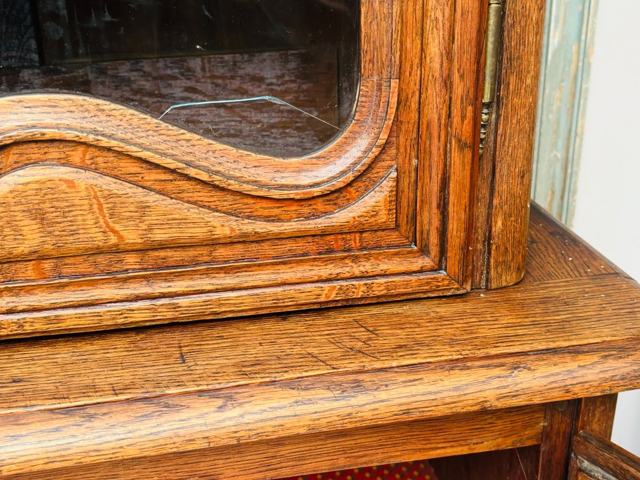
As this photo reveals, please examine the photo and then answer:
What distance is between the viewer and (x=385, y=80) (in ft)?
1.57

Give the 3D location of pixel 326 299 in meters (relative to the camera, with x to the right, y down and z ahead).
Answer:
(0.01, 0.05, 0.52)

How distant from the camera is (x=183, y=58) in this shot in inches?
19.1

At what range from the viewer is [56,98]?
441 mm

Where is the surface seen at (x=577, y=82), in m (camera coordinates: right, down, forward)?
(0.39, -0.24, 0.89)

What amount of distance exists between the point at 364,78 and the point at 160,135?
0.55ft

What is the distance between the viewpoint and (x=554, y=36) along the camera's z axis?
2.88ft

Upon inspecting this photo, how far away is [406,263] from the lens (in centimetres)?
53

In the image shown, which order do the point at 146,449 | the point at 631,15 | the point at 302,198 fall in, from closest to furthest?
1. the point at 146,449
2. the point at 302,198
3. the point at 631,15

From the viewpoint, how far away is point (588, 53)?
874 millimetres

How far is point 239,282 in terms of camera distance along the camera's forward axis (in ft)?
1.67

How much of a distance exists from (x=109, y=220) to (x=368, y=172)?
0.22 meters

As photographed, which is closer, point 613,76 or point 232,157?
point 232,157

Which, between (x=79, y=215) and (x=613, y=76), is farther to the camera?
(x=613, y=76)

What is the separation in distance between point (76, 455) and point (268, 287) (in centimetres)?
20

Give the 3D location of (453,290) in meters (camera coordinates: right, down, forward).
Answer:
(0.12, 0.05, 0.55)

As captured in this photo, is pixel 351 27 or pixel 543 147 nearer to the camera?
pixel 351 27

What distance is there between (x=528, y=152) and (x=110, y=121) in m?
0.35

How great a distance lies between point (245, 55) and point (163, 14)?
0.07 metres

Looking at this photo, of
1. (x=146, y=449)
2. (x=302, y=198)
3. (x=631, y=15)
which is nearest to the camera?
(x=146, y=449)

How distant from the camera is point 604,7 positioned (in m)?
0.84

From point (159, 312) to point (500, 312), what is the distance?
11.7 inches

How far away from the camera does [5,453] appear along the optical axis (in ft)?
1.33
